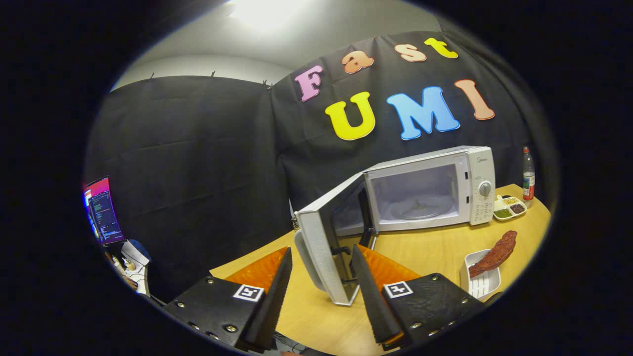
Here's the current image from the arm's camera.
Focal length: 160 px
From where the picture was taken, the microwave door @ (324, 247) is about 17.0 cm away.
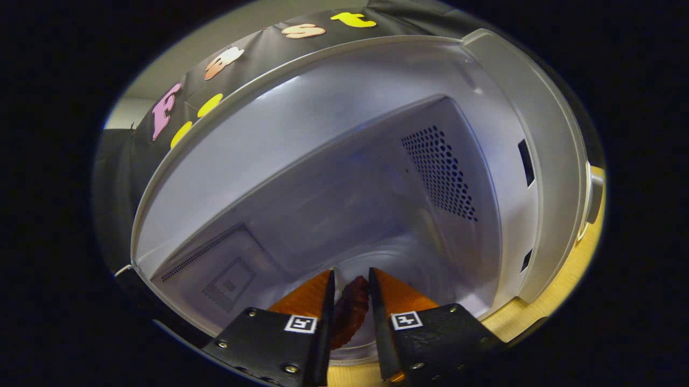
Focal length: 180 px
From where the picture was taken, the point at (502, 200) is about 5.6 cm away.
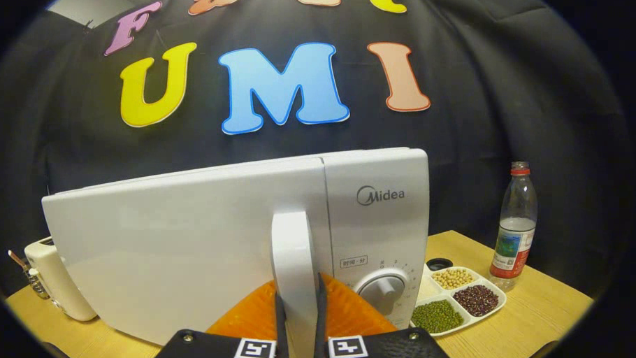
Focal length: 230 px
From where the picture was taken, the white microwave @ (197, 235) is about 13.4 cm away.
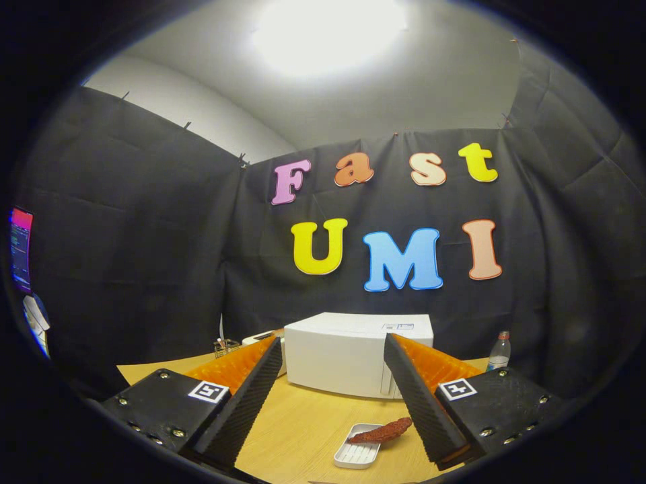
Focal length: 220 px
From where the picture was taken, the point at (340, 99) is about 194.0 cm away.
